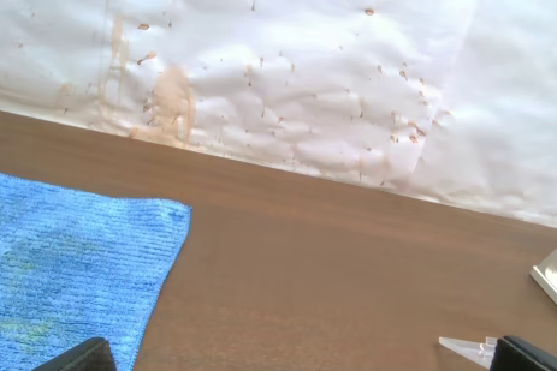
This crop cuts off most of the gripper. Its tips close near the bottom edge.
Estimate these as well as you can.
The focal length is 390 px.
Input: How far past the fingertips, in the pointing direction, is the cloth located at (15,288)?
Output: About 15.1 centimeters
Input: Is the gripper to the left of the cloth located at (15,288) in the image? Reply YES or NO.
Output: NO
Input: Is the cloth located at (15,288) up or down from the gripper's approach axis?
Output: Down
